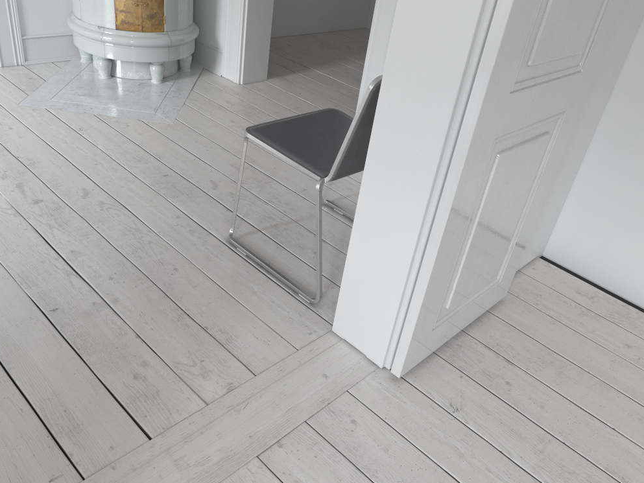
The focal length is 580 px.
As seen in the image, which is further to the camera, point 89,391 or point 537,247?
point 537,247

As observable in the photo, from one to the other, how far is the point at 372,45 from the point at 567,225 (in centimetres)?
131

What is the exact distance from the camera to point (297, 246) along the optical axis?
227cm

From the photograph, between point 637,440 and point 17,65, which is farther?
point 17,65

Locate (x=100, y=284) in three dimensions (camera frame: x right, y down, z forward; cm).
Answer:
(-74, 14, 191)

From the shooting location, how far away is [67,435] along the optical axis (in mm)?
1429

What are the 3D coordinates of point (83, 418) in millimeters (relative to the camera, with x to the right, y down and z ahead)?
(-612, 454, 1476)

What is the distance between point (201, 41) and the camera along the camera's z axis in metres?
3.88

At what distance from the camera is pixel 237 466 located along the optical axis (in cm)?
142

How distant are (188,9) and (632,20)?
252 centimetres

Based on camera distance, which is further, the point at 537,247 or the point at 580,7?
the point at 537,247

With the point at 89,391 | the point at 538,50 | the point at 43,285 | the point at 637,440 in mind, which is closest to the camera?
the point at 538,50

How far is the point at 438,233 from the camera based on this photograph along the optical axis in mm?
1443

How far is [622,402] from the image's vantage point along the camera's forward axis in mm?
1797

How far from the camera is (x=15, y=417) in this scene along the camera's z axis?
1450 mm

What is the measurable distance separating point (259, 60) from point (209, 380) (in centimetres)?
265

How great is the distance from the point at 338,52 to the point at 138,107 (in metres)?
2.09

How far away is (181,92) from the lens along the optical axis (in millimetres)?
3479

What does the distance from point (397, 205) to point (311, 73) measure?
9.44ft

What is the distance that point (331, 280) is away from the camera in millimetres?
2120

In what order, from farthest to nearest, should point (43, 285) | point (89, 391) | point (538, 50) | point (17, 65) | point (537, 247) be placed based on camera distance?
point (17, 65)
point (537, 247)
point (43, 285)
point (89, 391)
point (538, 50)

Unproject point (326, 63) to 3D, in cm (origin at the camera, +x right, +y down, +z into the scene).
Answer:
(3, -137, 442)

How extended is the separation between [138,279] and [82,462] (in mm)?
711
